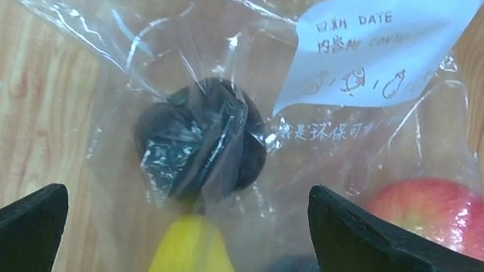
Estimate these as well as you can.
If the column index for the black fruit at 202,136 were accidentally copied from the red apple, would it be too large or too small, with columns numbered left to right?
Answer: Too large
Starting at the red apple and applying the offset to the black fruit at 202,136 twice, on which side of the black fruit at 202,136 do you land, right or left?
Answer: Left
